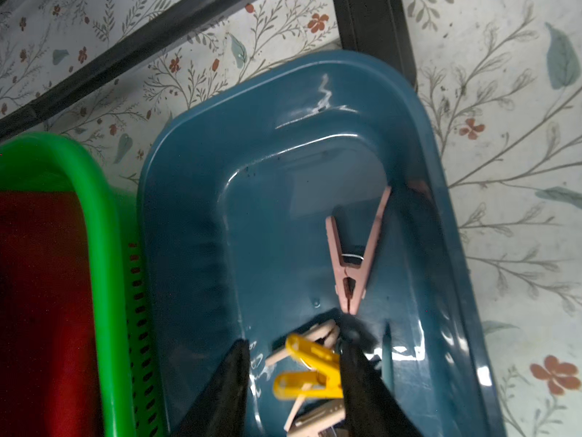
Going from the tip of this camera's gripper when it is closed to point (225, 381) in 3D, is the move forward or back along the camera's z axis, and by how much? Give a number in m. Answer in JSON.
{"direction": "back", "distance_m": 0.026}

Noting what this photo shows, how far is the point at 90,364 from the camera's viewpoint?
0.136 meters

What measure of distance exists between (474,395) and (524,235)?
89 mm

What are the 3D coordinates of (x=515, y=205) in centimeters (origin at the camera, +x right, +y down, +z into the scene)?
(12.6, -0.7, 13.3)

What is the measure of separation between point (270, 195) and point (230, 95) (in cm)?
7.4

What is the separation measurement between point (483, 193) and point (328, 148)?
96 mm

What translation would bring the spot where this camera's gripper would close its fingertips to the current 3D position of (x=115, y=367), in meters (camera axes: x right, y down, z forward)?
(-0.085, 0.015, 0.021)

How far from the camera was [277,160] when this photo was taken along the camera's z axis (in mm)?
182

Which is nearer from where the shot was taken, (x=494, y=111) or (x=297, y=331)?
(x=494, y=111)

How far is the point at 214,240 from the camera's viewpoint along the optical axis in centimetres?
19.7

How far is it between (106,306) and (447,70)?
22.2 cm

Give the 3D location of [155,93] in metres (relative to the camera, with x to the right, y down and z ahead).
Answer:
(-0.131, -0.112, 0.238)

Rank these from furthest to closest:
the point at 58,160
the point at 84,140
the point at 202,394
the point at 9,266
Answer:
the point at 84,140 > the point at 9,266 > the point at 58,160 > the point at 202,394

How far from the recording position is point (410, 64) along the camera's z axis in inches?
5.10

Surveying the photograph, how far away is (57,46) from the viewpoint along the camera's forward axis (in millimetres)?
300

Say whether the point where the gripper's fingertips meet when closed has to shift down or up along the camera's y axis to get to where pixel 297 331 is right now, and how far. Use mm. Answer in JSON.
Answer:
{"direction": "down", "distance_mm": 28}

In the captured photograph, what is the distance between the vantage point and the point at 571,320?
0.124 meters

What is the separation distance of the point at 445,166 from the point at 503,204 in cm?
3.6

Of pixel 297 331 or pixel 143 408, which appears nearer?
pixel 143 408

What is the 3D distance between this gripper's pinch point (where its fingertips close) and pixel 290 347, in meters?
0.052

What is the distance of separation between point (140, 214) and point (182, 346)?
8.2cm

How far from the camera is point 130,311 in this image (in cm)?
13.8

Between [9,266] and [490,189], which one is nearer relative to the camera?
[490,189]

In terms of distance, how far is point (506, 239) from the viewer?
134 mm

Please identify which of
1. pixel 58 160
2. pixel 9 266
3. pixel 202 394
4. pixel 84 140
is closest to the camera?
pixel 202 394

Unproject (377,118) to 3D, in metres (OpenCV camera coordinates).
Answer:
(0.047, -0.050, 0.130)

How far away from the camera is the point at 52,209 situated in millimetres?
177
